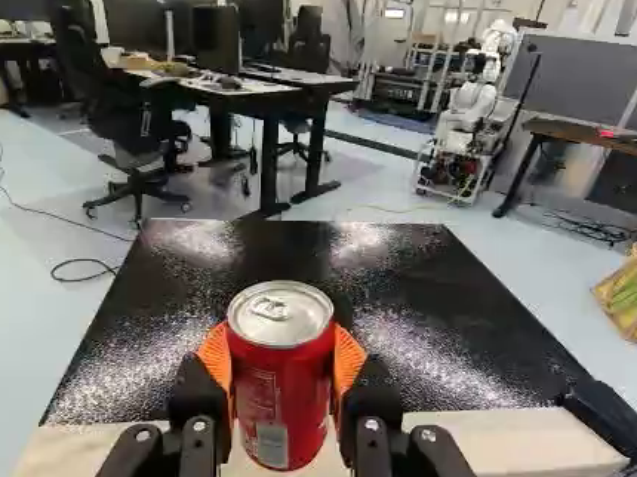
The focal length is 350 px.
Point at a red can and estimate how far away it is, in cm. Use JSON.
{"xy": [280, 335], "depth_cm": 16.8}
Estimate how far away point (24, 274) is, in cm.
166.0
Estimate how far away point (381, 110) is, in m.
5.453
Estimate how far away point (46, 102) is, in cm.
463.8
